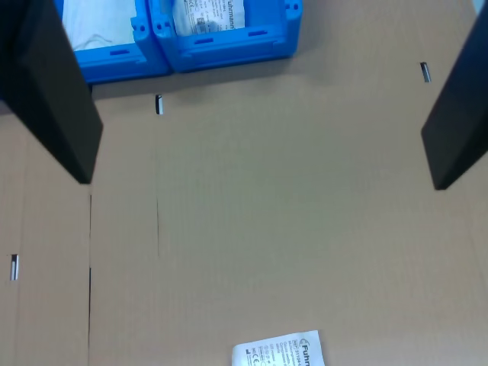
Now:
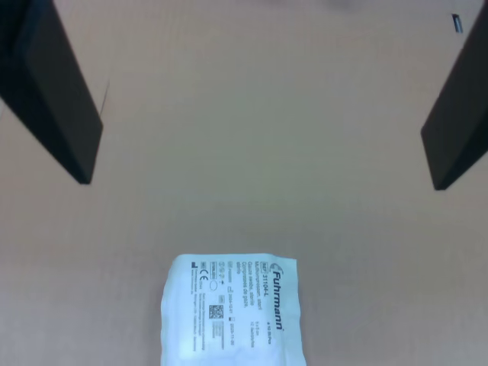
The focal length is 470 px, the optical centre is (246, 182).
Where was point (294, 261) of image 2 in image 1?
[316, 331]
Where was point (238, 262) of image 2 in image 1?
[277, 344]
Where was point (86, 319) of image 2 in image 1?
out of view
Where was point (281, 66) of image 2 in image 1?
[282, 155]
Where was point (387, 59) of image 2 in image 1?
[367, 125]
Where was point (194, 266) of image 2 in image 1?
[247, 352]
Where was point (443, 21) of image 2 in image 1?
[413, 72]
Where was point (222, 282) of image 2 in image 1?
[268, 362]
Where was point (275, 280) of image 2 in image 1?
[304, 352]
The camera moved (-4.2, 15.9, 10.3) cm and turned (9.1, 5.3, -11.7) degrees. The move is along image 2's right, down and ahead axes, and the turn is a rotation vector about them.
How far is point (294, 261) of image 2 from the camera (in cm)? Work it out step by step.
Same point in image 1: (316, 331)
Lens distortion: small
With the camera's turn undone = (316, 331) rotated by (-9.1, -5.3, 11.7) degrees = (234, 424)
Shift in y = 424 - 261 = 163 px
Pixels from centre = 424 - 182 = 242 px
Depth = (focal length · move down - pixels from centre · move ahead) / shift = (470 · 15.9 - 242 · 10.3) / 163 = (7473 - 2492.6) / 163 = 4980.4 / 163 = 30.6 cm
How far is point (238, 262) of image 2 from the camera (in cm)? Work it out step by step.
Same point in image 1: (277, 344)
Lens distortion: small
With the camera's turn undone = (277, 344) rotated by (-9.1, -5.3, 11.7) degrees = (190, 432)
Shift in y = 432 - 262 = 170 px
Pixels from centre = 432 - 182 = 250 px
Depth = (focal length · move down - pixels from centre · move ahead) / shift = (470 · 15.9 - 250 · 10.3) / 170 = (7473 - 2575) / 170 = 4898 / 170 = 28.8 cm
